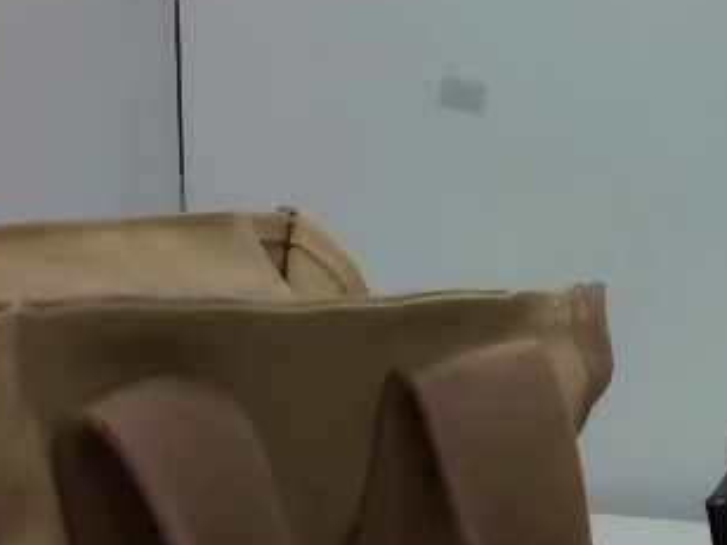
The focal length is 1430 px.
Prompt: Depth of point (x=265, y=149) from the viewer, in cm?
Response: Its depth is about 97.3 cm.

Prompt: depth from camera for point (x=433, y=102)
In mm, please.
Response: That's 934 mm.

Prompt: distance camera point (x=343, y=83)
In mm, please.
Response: About 953 mm.

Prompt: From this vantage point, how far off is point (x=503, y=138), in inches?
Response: 36.2 in.

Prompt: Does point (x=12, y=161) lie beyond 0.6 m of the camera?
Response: yes

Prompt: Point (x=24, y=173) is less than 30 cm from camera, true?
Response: no

